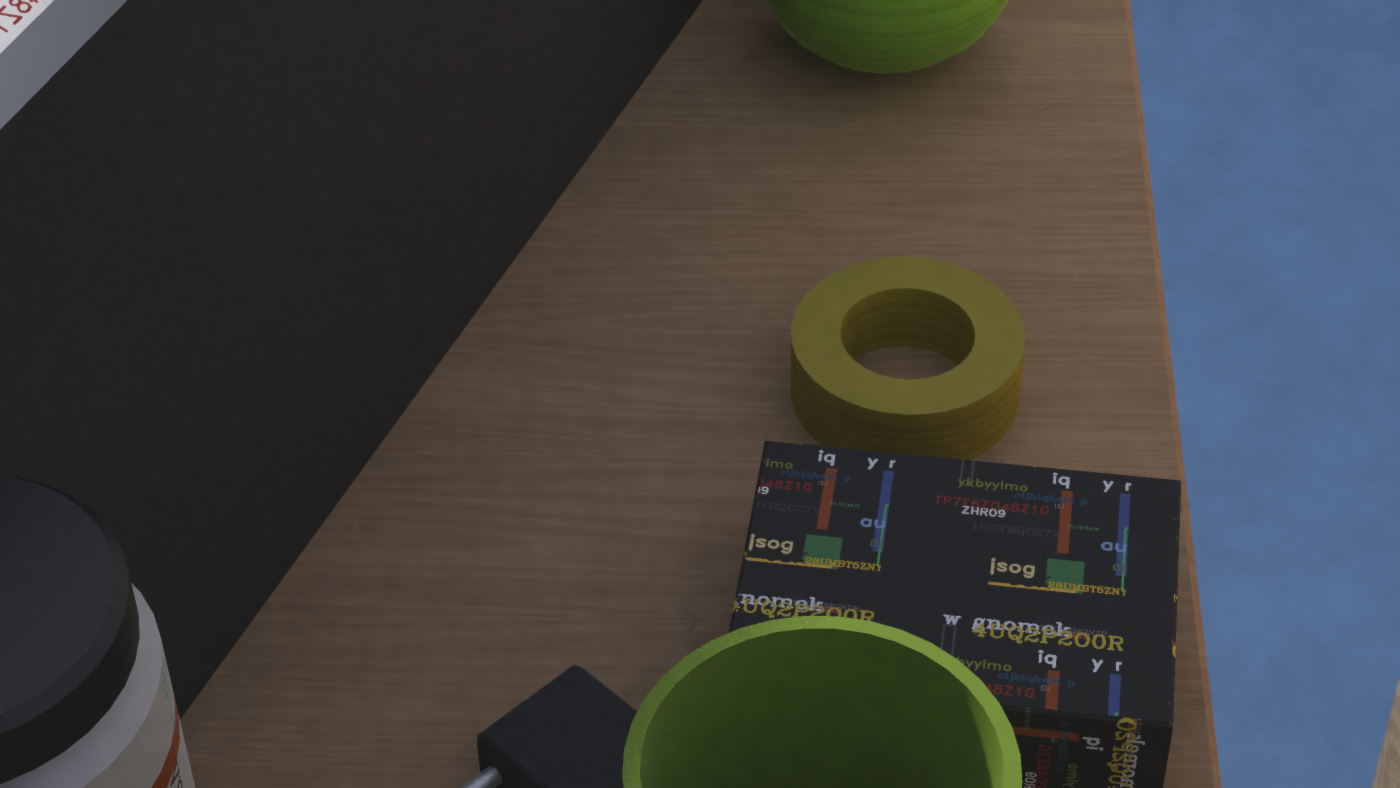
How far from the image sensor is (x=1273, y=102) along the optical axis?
2.112 meters

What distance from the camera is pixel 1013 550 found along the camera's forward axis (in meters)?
0.583

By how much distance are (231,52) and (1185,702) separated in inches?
9.61

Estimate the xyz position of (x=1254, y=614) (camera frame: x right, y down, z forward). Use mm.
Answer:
(353, 140, 1734)

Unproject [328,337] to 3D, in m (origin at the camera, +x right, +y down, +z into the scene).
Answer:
(-0.083, -0.013, 0.607)

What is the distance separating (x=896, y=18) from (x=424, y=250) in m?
0.150

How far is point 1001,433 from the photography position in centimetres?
64.7

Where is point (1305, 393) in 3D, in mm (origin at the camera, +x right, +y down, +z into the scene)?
(417, 0, 1879)

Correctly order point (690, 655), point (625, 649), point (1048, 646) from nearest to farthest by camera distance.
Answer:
1. point (690, 655)
2. point (1048, 646)
3. point (625, 649)

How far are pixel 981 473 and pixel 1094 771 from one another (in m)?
0.074

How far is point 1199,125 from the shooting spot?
2.093 metres

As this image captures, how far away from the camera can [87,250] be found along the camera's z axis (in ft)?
1.646

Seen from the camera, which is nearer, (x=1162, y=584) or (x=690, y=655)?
(x=690, y=655)

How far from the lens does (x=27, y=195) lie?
0.478 metres

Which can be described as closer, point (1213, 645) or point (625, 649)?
point (625, 649)

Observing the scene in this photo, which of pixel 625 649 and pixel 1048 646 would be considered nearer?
pixel 1048 646

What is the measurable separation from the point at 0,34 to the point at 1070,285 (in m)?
0.267

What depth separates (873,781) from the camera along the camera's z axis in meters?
0.520

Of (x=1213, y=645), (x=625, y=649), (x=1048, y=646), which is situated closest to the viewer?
(x=1048, y=646)

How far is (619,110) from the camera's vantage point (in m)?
0.739

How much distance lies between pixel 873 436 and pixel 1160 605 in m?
0.091

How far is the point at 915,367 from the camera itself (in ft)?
2.185

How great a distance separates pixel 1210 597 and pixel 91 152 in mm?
1336
